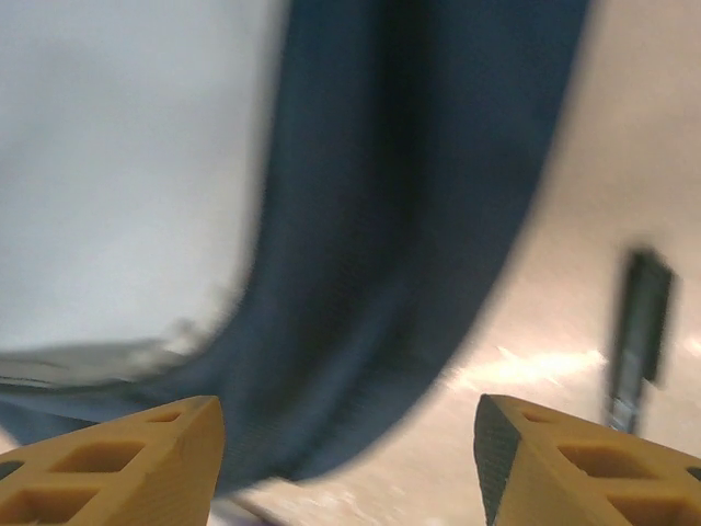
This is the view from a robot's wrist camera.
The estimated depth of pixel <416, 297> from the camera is 15 cm.
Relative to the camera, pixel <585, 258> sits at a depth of 13 cm.
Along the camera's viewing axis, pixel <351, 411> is 17 cm out.
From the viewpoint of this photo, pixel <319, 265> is 15 cm away.
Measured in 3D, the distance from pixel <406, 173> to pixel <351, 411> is 9 cm.
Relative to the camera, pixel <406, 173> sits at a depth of 13 cm.
